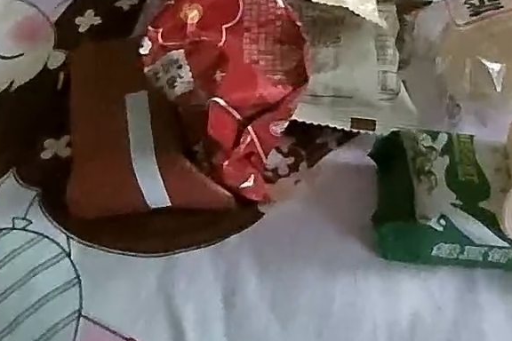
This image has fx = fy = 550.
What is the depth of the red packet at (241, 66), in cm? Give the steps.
Actual size ≈ 5.2 cm
Endpoints: (145, 37), (305, 85)
Size in the image = √((305 − 145)² + (85 − 37)²) = 167 px
Depth = focal length × actual size / size in the image = 550 × 5.2 / 167 = 17.1 cm
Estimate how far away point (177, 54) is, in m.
0.158
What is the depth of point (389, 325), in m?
0.172
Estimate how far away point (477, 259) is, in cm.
17.8
